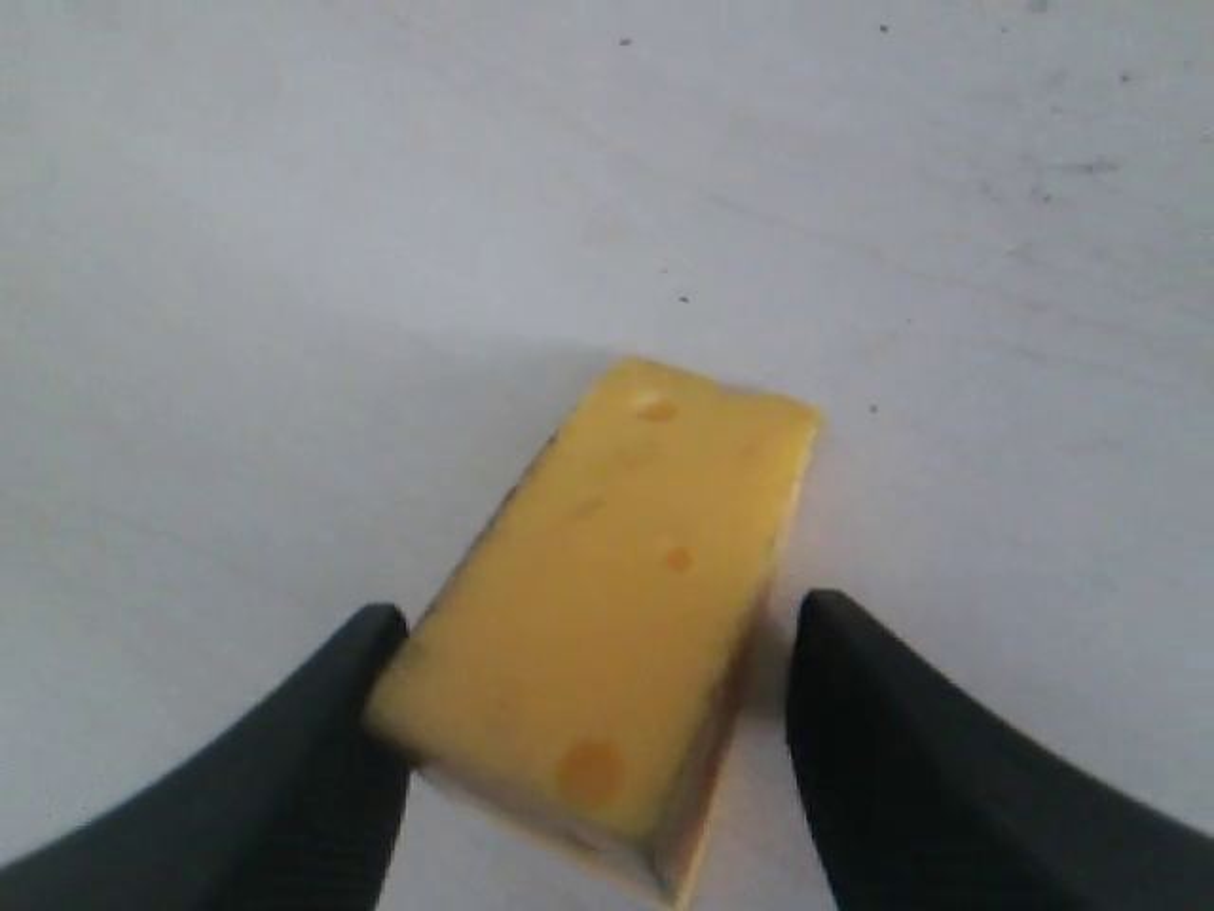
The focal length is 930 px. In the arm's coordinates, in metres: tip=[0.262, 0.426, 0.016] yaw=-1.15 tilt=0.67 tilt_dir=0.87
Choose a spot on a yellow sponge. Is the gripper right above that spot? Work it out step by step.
Yellow sponge: at (609, 610)
Spot straight below the gripper: (599, 666)
Gap right in the picture ≈ 0.007 m
Gap up in the picture ≈ 0.007 m
Picture right, in the arm's axes = (cos(yaw), sin(yaw)) = (cos(-1.15), sin(-1.15)) = (0.408, -0.913)
Picture up, in the arm's axes = (-sin(yaw), cos(yaw)) = (0.913, 0.408)
Move = gap right × picture right + gap up × picture up = 0.007 × (0.408, -0.913) + 0.007 × (0.913, 0.408) = (0.009, -0.004) m
New position = tip + move = (0.262, 0.426) + (0.009, -0.004) = (0.271, 0.422) m
Length of the move = √(0.009² + (-0.004)²) = 0.010 m
Lined up (within 0.02 m)? 0.010 < 0.02, so yes
